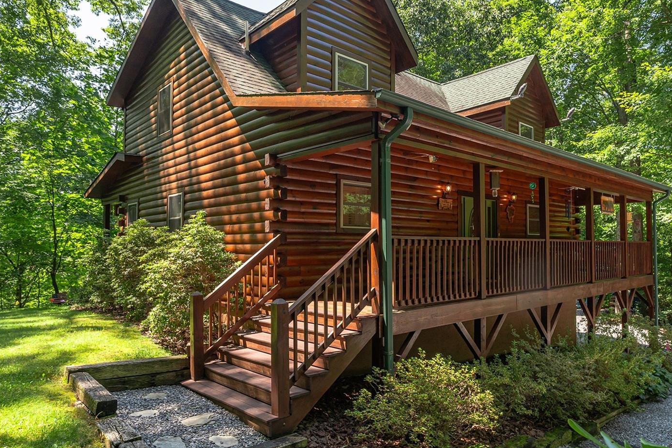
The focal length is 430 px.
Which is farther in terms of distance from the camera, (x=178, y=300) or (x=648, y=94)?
(x=648, y=94)

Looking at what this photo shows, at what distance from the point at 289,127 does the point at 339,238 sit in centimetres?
234

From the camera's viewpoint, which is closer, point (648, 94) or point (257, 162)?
point (257, 162)

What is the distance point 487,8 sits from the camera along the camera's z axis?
902 inches

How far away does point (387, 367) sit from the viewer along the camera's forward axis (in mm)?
5678

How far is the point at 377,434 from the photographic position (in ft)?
16.5

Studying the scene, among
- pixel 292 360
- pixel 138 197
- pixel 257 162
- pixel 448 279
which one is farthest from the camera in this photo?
pixel 138 197

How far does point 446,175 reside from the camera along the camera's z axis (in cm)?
1036

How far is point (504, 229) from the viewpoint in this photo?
11.9m

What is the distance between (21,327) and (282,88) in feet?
24.2

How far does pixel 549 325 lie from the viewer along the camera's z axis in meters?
8.75

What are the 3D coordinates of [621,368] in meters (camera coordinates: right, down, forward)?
(5.39, 2.73, 7.33)

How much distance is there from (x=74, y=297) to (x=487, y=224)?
1639 centimetres

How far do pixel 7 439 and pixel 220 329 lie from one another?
3000mm

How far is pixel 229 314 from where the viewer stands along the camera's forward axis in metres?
7.39

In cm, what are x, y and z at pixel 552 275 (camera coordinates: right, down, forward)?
(458, 109, 841)

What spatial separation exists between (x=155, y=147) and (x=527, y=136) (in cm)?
1157

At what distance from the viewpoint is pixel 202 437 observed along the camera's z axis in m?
5.07

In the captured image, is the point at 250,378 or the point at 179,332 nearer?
the point at 250,378

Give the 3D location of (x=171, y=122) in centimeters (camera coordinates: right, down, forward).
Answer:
(-408, -258, 1163)

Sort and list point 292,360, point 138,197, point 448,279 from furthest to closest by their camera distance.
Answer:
point 138,197
point 448,279
point 292,360

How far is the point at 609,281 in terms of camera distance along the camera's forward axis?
398 inches

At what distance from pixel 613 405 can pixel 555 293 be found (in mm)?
2317
